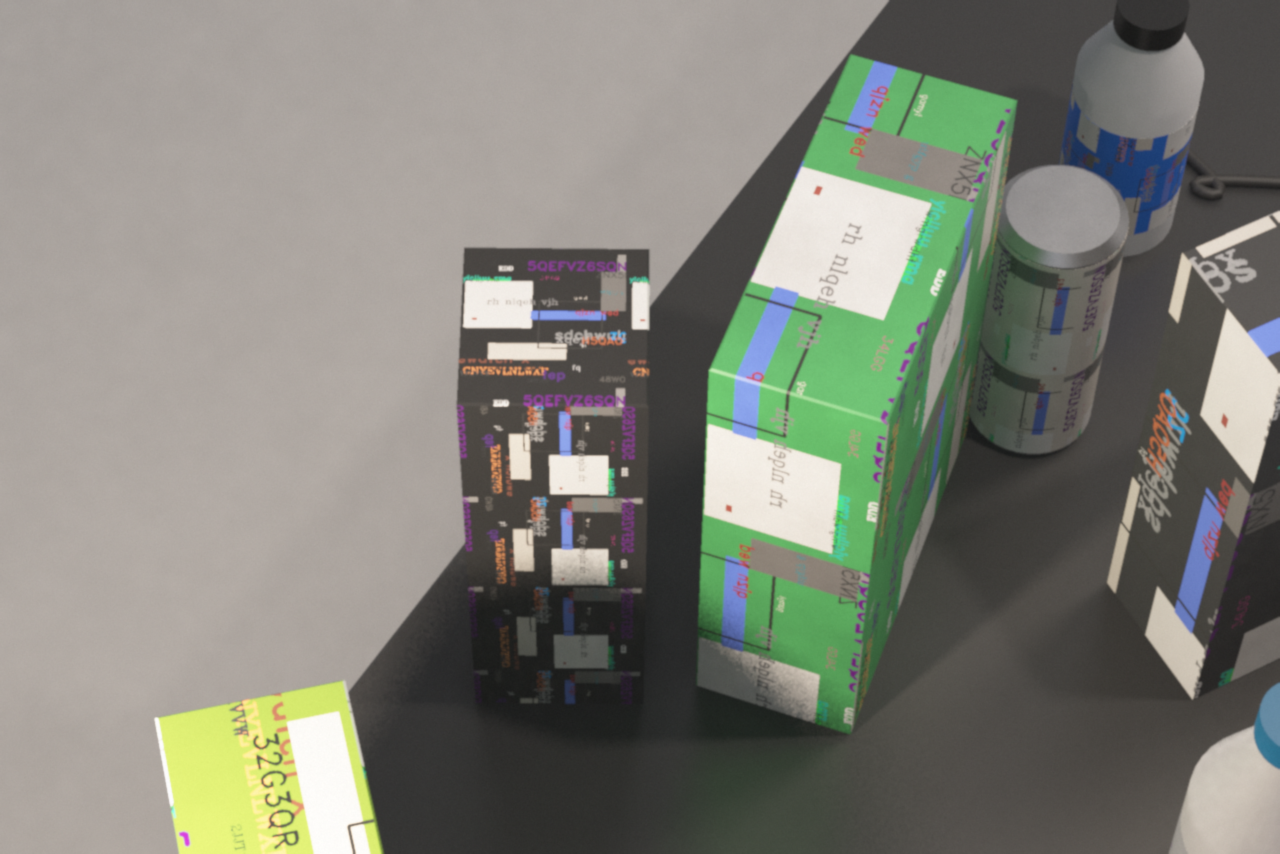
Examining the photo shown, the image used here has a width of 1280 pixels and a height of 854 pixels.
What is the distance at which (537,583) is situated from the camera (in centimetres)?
123.1

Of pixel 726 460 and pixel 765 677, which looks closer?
pixel 726 460

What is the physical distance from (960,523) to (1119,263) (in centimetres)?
13.6

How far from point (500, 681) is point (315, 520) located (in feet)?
2.935

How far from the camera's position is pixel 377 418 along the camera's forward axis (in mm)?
2217

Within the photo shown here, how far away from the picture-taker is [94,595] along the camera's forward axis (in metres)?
2.131

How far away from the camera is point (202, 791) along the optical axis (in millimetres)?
1034

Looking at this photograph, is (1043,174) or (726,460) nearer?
(726,460)

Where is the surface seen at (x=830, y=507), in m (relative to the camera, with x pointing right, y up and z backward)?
(0.069, -0.029, -1.175)

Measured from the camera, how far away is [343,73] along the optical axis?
2402 millimetres

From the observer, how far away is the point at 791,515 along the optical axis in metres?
1.188

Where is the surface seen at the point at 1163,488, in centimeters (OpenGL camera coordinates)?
(20.2, -2.4, -125.3)

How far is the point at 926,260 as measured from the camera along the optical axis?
116.5 cm

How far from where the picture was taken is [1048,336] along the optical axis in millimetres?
1305

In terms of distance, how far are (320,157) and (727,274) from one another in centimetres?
96.9

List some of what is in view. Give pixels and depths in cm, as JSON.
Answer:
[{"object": "can", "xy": [1048, 308], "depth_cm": 129.1}]

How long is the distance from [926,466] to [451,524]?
3.030ft

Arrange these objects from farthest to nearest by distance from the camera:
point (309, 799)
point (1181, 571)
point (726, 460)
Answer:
point (1181, 571) → point (726, 460) → point (309, 799)
